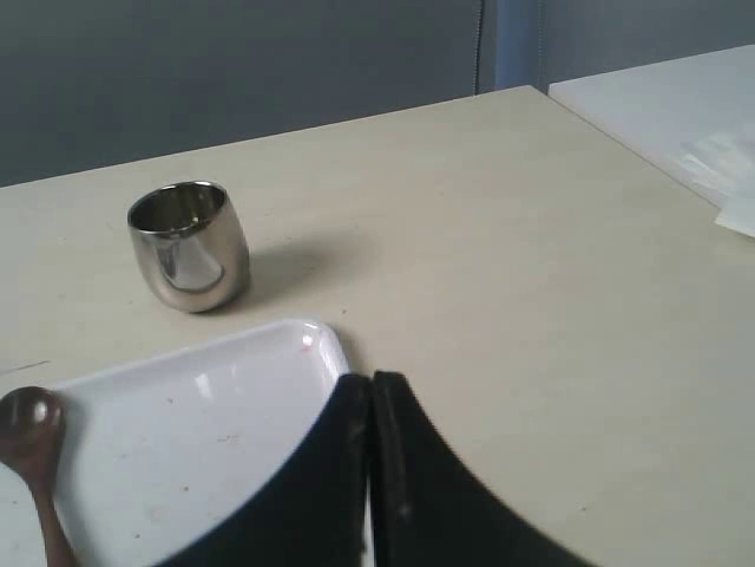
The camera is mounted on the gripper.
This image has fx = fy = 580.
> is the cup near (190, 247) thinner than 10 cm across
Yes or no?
Yes
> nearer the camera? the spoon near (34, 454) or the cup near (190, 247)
spoon
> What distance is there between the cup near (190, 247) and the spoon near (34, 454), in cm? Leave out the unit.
14.2
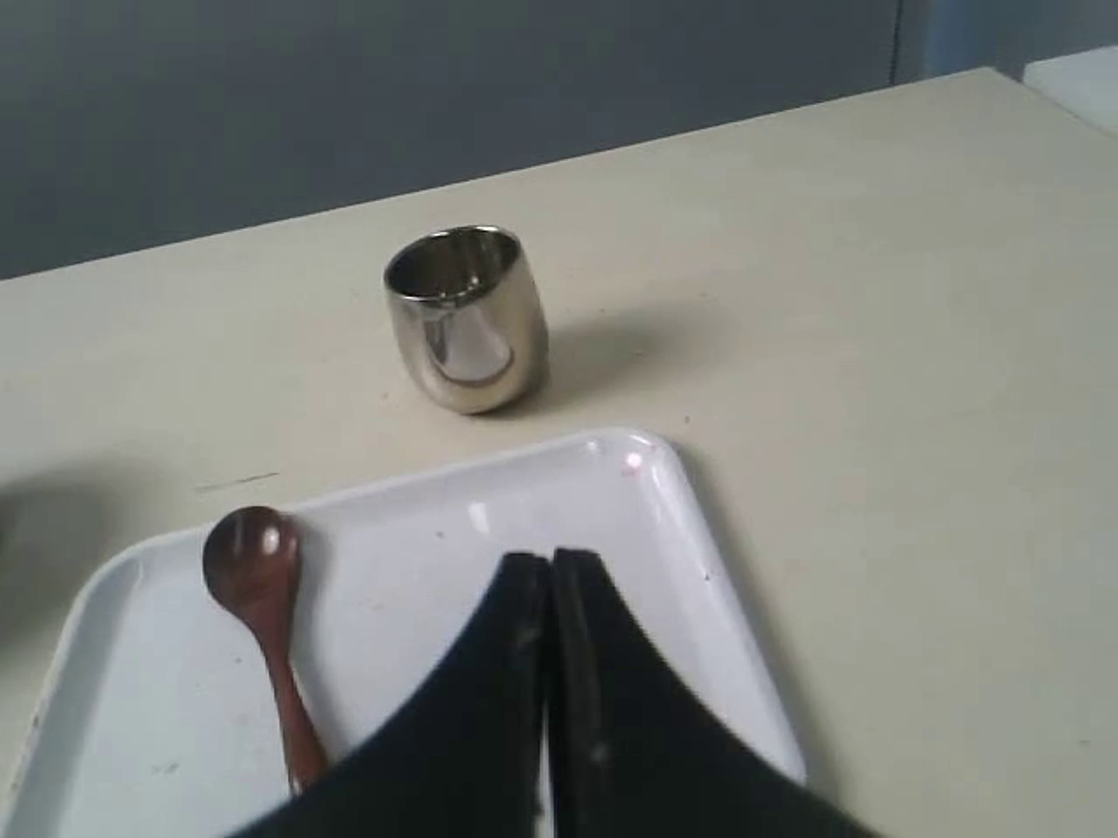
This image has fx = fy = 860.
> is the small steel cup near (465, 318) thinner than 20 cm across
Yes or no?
Yes
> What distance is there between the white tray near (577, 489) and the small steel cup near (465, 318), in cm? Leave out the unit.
9.0
